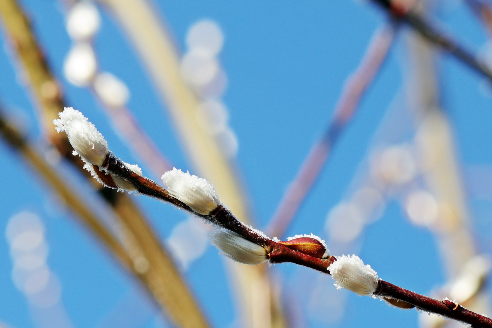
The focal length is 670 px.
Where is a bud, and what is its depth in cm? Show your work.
Location: (191, 191)
Edges: (164, 173), (216, 207)
Size in the image = sqrt((216 - 164)**2 + (207 - 173)**2) = 62 px
Real size ~ 1.4 cm
Depth = focal length * real size / size in the image = 670 * 1.4 / 62 = 15.1 cm
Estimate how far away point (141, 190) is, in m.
0.147
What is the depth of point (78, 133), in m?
0.144
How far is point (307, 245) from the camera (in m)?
0.159
